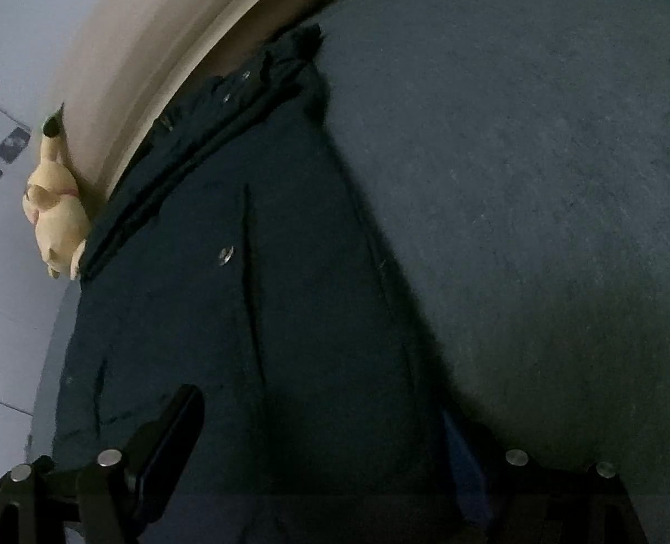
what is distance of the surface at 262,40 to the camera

0.665 meters

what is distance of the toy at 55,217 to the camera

0.620 meters

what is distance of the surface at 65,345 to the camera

0.417 meters

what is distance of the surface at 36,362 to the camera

1.047 meters

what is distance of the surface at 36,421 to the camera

0.412 meters

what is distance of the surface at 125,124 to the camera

0.679 meters

